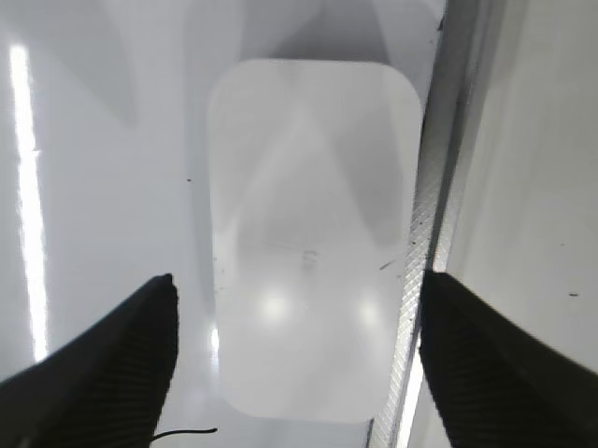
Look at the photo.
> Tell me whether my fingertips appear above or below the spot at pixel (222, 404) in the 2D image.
Above
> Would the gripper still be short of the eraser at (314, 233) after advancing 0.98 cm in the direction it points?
Yes
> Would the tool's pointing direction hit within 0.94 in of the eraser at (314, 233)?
Yes
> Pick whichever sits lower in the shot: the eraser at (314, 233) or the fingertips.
The fingertips
